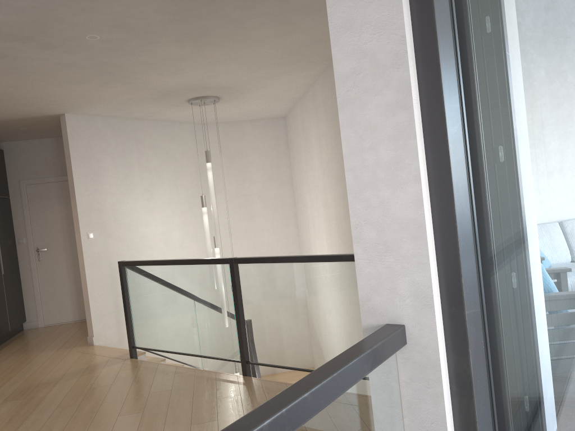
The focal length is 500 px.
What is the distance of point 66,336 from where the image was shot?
6.42 metres

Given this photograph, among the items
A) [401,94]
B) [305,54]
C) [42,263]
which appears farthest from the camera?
[42,263]

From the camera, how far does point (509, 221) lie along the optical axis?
123 cm

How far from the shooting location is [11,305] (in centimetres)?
672

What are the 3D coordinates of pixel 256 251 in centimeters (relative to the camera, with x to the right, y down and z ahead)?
(-48, 55, 768)

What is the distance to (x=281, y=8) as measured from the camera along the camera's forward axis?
10.8ft

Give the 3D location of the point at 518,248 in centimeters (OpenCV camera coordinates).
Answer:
(57, 8, 122)

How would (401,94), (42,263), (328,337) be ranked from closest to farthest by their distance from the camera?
(401,94) < (328,337) < (42,263)

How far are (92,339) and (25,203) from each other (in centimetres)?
258

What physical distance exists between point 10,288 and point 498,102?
712 cm

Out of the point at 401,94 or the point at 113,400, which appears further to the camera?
the point at 113,400

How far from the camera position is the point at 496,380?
1280mm

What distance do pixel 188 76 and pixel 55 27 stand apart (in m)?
1.63

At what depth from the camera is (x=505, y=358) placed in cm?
126

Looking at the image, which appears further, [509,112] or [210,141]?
[210,141]

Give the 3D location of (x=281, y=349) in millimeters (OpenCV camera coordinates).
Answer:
(-51, 1064, 3957)

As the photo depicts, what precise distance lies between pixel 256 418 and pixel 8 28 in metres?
3.25

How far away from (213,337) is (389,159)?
11.5ft

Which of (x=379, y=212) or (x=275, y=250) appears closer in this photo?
(x=379, y=212)

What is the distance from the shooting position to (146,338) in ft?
16.2

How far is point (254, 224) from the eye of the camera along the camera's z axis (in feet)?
25.2

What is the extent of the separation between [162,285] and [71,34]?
92.6 inches

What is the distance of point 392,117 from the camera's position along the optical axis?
120cm
